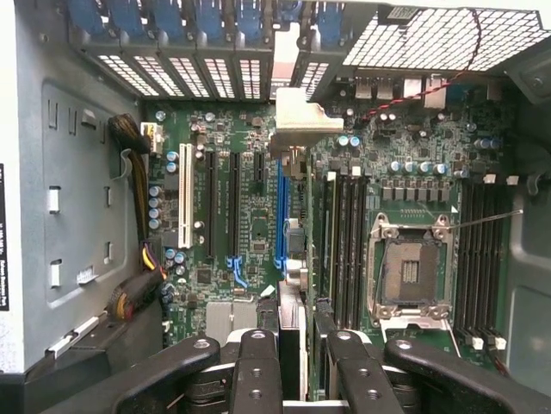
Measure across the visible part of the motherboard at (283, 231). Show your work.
Physical size ~ 32.0 cm
Endpoints: (149, 234), (508, 226)
Apparent size = sqrt((508 - 149)**2 + (234 - 226)**2) = 359 px
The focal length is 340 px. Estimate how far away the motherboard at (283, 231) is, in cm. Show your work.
Depth = focal length * physical size / apparent size = 340 * 32.0 / 359 = 30.3 cm
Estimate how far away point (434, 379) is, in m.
0.090
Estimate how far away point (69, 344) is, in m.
0.180
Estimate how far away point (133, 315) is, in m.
0.233
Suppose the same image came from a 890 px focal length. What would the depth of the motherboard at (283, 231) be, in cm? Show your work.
Depth = focal length * physical size / apparent size = 890 * 32.0 / 359 = 79.3 cm
